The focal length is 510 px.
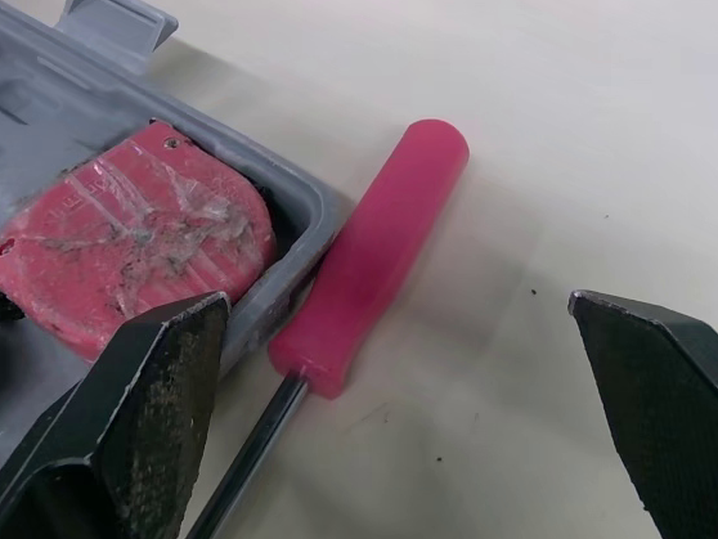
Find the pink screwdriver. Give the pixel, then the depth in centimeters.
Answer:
(372,273), 12.9 centimeters

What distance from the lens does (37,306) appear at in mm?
107

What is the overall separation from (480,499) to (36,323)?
0.106m

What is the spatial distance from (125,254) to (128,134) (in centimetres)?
6.0

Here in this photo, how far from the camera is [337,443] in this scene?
117 millimetres

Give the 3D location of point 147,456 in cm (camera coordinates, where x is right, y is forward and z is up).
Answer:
(-2.7, 6.3, -2.3)

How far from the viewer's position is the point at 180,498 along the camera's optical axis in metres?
0.072

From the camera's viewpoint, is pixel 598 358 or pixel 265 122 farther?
pixel 265 122

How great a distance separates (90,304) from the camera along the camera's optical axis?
10.8 cm

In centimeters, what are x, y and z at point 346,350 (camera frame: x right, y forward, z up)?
(-0.3, 11.8, -1.9)

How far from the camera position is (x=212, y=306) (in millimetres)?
94

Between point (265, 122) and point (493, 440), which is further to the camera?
point (265, 122)

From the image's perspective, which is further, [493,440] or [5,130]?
[5,130]

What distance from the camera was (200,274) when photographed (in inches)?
4.54

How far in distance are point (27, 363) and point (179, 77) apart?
4.79 inches

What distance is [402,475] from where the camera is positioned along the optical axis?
0.379 ft

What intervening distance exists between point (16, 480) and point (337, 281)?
83mm

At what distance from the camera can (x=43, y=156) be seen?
0.149 meters
